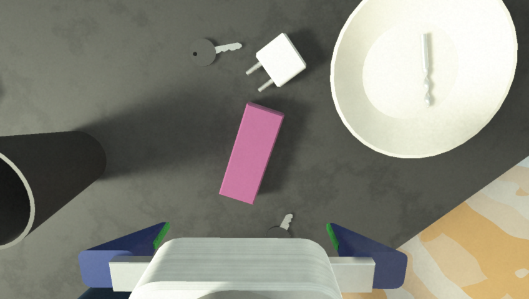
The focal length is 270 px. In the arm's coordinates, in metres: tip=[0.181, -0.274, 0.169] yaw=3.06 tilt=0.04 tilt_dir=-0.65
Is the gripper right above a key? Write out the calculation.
Key: pixel (280, 229)
Spot straight below the gripper: (255, 181)
Offset right in the image ≈ 0.027 m
Offset up in the image ≈ -0.063 m
Image right, in the arm's axes = (cos(yaw), sin(yaw)) = (cos(3.06), sin(3.06)) = (-0.997, 0.082)
Image up, in the arm's axes = (-sin(yaw), cos(yaw)) = (-0.082, -0.997)
Move = offset right * image right + offset up * image up = 0.027 * (-0.997, 0.082) + (-0.063) * (-0.082, -0.997) = (-0.022, 0.065) m
Target = tip + move = (0.181, -0.274) + (-0.022, 0.065) = (0.159, -0.209) m
Distance to move = sqrt((-0.022)^2 + 0.065^2) = 0.069 m
Lined up (within 0.02 m)? 0.069 >= 0.02, so no
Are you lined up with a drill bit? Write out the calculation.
Drill bit: pixel (425, 67)
Spot straight below the gripper: (255, 181)
Offset right in the image ≈ 0.154 m
Offset up in the image ≈ 0.109 m
Image right, in the arm's axes = (cos(yaw), sin(yaw)) = (cos(3.06), sin(3.06)) = (-0.997, 0.082)
Image up, in the arm's axes = (-sin(yaw), cos(yaw)) = (-0.082, -0.997)
Move = offset right * image right + offset up * image up = 0.154 * (-0.997, 0.082) + 0.109 * (-0.082, -0.997) = (-0.162, -0.096) m
Target = tip + move = (0.181, -0.274) + (-0.162, -0.096) = (0.019, -0.370) m
Distance to move = sqrt((-0.162)^2 + (-0.096)^2) = 0.188 m
Lined up (within 0.02 m)? 0.188 >= 0.02, so no
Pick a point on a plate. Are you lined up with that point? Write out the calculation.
Plate: pixel (395, 75)
Spot straight below the gripper: (255, 181)
Offset right in the image ≈ 0.131 m
Offset up in the image ≈ 0.102 m
Image right, in the arm's axes = (cos(yaw), sin(yaw)) = (cos(3.06), sin(3.06)) = (-0.997, 0.082)
Image up, in the arm's axes = (-sin(yaw), cos(yaw)) = (-0.082, -0.997)
Move = offset right * image right + offset up * image up = 0.131 * (-0.997, 0.082) + 0.102 * (-0.082, -0.997) = (-0.139, -0.091) m
Target = tip + move = (0.181, -0.274) + (-0.139, -0.091) = (0.042, -0.365) m
Distance to move = sqrt((-0.139)^2 + (-0.091)^2) = 0.166 m
Lined up (within 0.02 m)? 0.166 >= 0.02, so no
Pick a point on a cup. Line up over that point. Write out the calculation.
Cup: pixel (43, 177)
Spot straight below the gripper: (255, 181)
Offset right in the image ≈ -0.151 m
Offset up in the image ≈ 0.025 m
Image right, in the arm's axes = (cos(yaw), sin(yaw)) = (cos(3.06), sin(3.06)) = (-0.997, 0.082)
Image up, in the arm's axes = (-sin(yaw), cos(yaw)) = (-0.082, -0.997)
Move = offset right * image right + offset up * image up = -0.151 * (-0.997, 0.082) + 0.025 * (-0.082, -0.997) = (0.148, -0.037) m
Target = tip + move = (0.181, -0.274) + (0.148, -0.037) = (0.329, -0.311) m
Distance to move = sqrt(0.148^2 + (-0.037)^2) = 0.153 m
Lined up before the move (within 0.02 m)? 0.153 >= 0.02, so no
